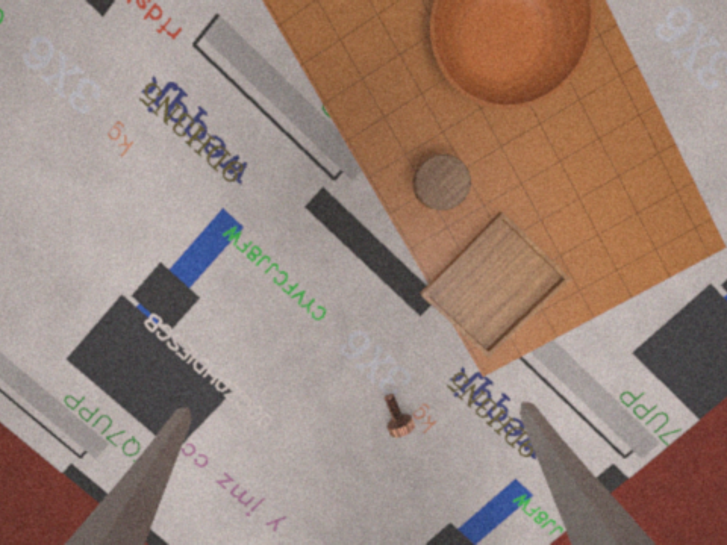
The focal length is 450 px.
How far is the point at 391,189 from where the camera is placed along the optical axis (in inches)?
14.61

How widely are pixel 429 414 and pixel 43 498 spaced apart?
5.282 ft

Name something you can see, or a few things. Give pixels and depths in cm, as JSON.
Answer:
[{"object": "bolt", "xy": [399, 418], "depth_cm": 38.8}, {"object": "bowl", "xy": [511, 47], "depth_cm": 34.6}, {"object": "cylinder", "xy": [441, 182], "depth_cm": 33.5}, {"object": "tray", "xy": [496, 285], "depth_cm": 37.7}]

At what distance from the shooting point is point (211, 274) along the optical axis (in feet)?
1.278

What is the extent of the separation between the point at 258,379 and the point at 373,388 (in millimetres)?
104

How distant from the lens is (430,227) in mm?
375

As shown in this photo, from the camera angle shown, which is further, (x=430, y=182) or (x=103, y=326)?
(x=103, y=326)

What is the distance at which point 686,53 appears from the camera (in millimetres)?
345

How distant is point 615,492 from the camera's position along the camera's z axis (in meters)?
1.348

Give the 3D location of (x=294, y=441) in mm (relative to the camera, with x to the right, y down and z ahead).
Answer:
(-63, 155, 412)

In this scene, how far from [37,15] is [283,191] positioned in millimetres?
240

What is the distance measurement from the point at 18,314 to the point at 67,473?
6.23 inches

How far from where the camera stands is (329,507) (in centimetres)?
42.2

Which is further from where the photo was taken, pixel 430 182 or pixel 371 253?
pixel 371 253

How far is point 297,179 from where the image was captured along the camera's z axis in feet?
1.224

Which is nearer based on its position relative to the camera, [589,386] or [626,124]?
[626,124]

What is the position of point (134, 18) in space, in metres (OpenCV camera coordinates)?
(-0.183, -0.202, 0.358)

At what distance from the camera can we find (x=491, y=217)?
1.218 feet
